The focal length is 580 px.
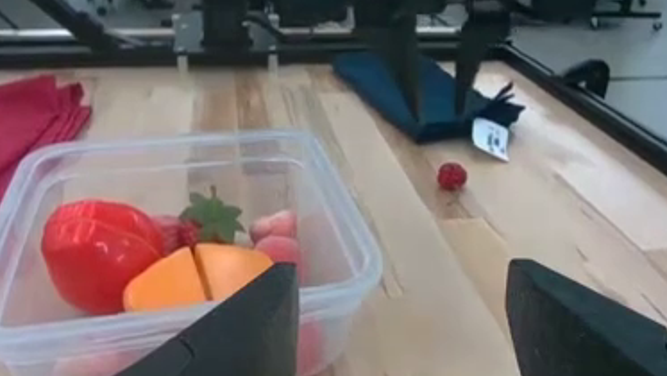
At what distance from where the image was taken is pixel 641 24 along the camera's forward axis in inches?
171.65

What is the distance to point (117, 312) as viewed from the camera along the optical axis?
30.4cm

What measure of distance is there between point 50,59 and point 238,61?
8.42 inches

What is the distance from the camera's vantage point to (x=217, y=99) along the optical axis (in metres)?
0.608

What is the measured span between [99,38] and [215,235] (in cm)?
45.8

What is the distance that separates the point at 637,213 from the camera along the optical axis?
17.14 inches

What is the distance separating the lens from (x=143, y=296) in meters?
0.282

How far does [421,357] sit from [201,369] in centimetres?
25.4

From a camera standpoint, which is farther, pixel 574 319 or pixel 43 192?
pixel 43 192

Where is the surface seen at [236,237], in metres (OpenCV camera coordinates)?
(-0.062, 0.031, 0.374)

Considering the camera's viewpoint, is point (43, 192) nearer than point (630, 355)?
No

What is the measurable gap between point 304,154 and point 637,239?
246 millimetres

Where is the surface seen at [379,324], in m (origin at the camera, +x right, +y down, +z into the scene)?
(0.026, 0.076, 0.321)

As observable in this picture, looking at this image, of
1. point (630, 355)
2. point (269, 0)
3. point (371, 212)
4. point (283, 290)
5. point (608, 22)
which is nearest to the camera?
point (630, 355)

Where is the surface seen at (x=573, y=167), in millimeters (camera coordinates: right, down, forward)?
(210, -18, 502)

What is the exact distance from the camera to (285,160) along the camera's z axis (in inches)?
14.65

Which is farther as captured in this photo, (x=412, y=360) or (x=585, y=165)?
(x=585, y=165)

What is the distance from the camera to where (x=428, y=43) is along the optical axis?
769 millimetres

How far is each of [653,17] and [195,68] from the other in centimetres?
473.6

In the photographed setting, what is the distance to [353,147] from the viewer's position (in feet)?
1.705

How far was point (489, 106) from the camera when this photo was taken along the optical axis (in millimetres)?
549

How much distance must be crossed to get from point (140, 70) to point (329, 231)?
462mm

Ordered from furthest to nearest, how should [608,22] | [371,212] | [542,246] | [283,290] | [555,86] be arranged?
[608,22] → [555,86] → [371,212] → [542,246] → [283,290]
